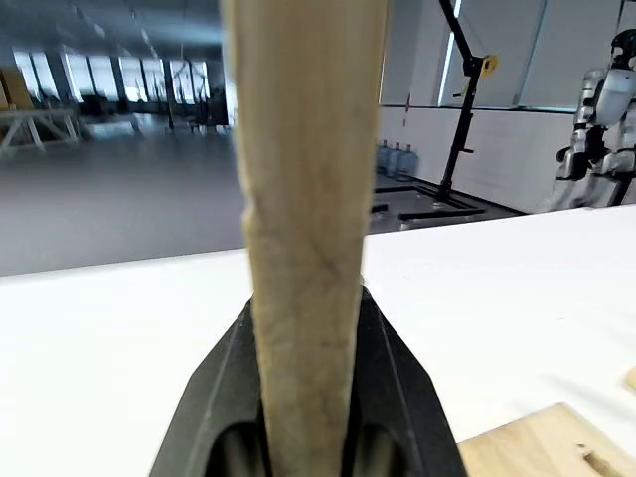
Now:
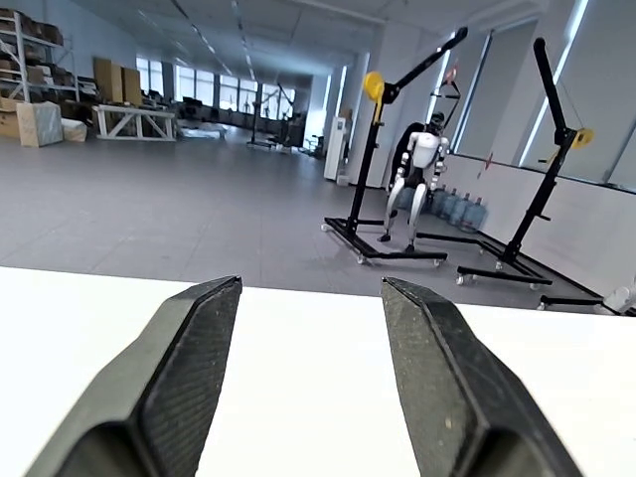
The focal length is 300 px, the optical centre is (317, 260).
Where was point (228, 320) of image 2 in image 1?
on the gripper
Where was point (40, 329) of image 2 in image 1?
out of view
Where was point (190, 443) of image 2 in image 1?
on the gripper
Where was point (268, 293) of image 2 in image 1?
[156, 259]
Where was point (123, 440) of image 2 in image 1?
on the gripper
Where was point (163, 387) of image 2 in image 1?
on the gripper
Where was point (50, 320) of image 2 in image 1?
out of view
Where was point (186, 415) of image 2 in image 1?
on the gripper
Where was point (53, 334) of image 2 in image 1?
out of view
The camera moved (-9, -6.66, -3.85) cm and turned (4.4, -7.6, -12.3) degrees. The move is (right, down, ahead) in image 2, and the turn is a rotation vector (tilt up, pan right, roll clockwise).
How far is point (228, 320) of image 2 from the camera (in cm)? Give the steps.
In image 1: it moves with the camera, so can't triangulate
Depth ~ 8.9 cm
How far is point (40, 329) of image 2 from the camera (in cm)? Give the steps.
In image 1: out of view, so can't triangulate
Depth ~ 35.5 cm
